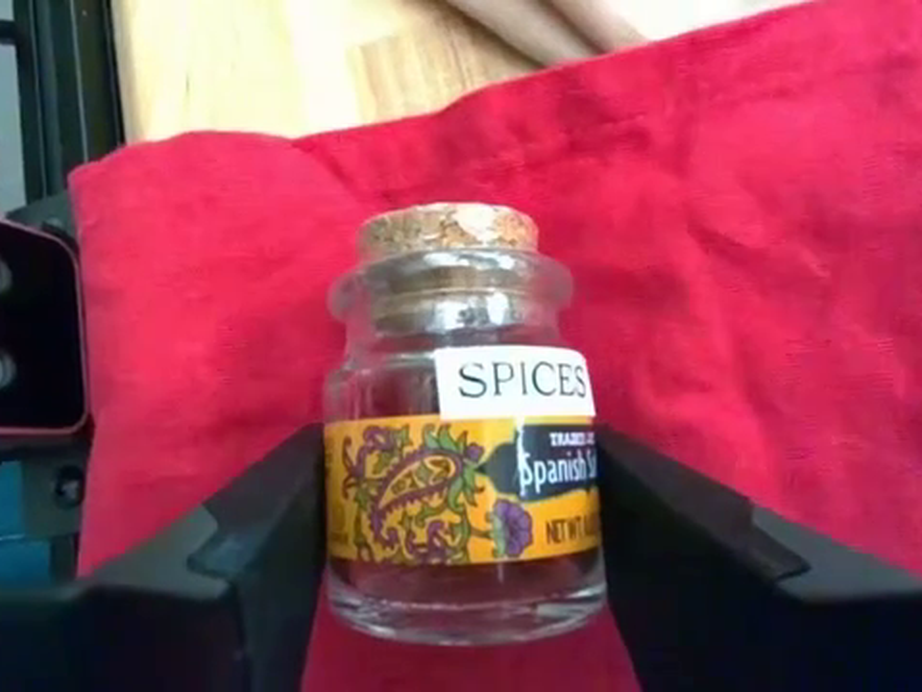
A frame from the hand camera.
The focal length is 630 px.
If a short strip of tape had to go all the way around its width, which is it more likely to reach around, the corked jar or the white label card at (498, 381)? The white label card.
After setting the jaws for the white label card at (498, 381) and then reaching for the corked jar, is the jaw gap too wide or too narrow? Too narrow.
